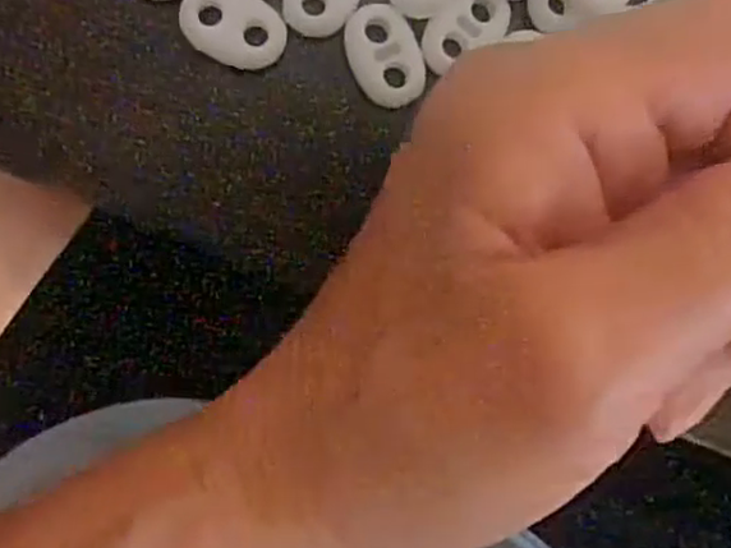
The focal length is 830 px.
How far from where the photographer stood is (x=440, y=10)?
0.584 ft

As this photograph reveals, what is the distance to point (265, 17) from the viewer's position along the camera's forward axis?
17.5cm

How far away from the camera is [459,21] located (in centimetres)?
18.0

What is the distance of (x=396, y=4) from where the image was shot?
0.18 meters

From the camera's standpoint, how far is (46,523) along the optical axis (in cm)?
20.2

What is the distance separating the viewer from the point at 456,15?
179mm

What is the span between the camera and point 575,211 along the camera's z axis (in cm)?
12.1
